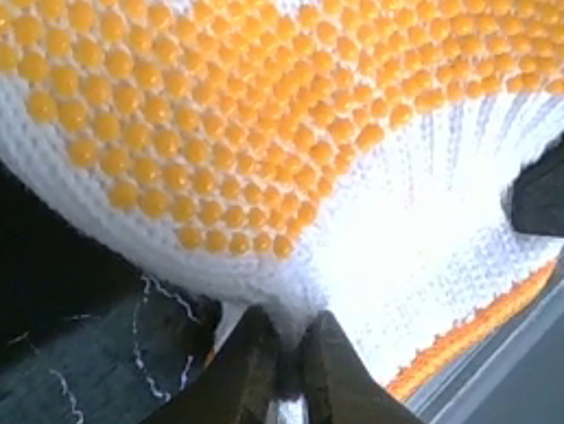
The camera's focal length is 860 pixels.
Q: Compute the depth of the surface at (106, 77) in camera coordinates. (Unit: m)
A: 0.108 meters from the camera.
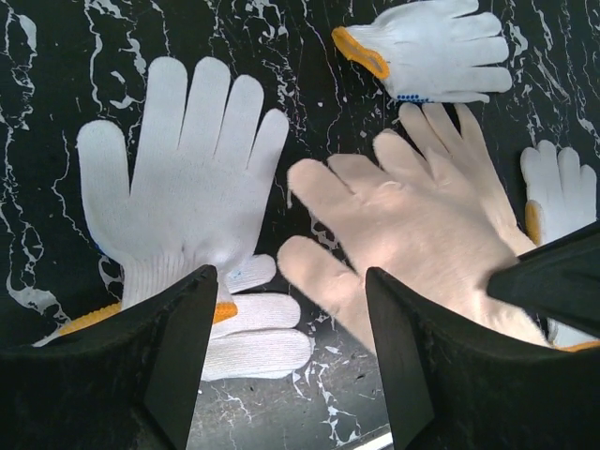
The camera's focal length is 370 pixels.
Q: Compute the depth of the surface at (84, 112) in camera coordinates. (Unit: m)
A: 0.266 meters from the camera.
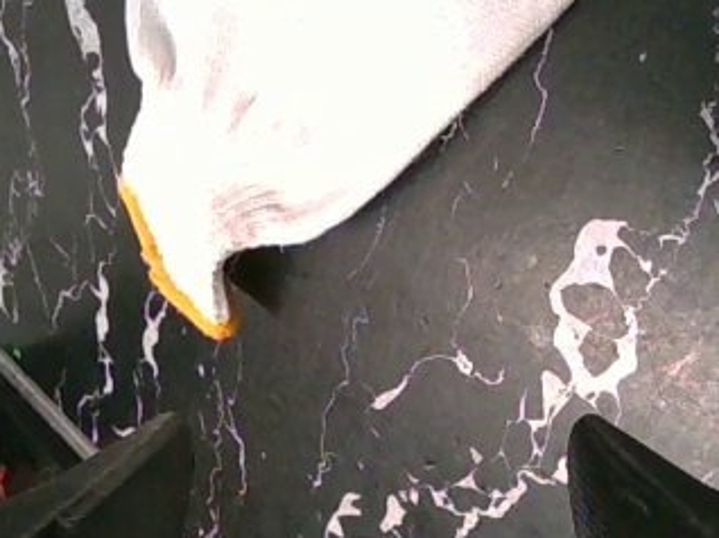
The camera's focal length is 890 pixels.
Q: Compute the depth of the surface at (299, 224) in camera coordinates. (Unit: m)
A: 0.246 meters from the camera.
